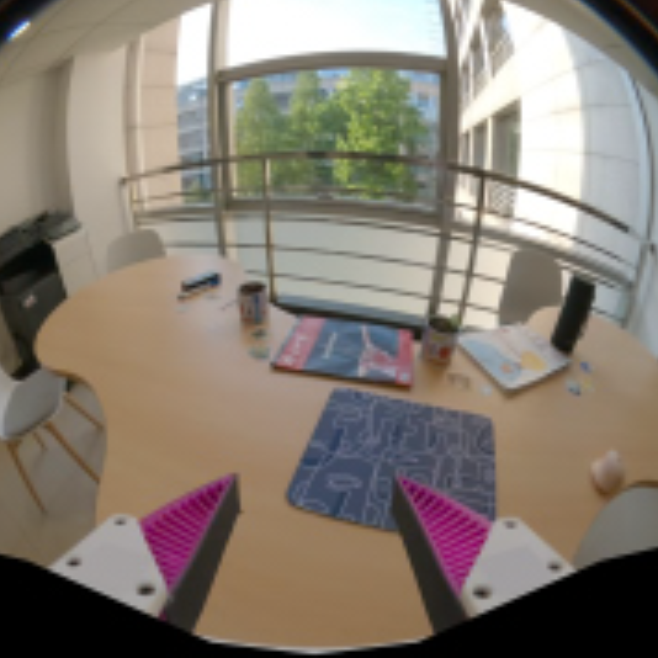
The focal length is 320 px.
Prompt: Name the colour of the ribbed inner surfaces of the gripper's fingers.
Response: Bright pink or magenta

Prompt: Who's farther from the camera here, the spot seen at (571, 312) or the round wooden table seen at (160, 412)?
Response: the spot seen at (571, 312)

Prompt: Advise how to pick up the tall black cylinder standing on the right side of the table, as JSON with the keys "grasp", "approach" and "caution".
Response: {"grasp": "close the fingers around the sides of its body, near the middle", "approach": "from the side, with the fingers level", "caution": "it is tall and narrow, so avoid knocking it over and keep it upright while lifting"}

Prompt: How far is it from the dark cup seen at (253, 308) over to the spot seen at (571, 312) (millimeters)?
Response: 845 mm

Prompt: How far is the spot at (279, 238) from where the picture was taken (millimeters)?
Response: 2179 mm

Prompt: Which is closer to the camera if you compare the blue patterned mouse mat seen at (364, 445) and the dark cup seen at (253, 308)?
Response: the blue patterned mouse mat

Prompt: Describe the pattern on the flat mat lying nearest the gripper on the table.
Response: Pale, angular outlines and lines

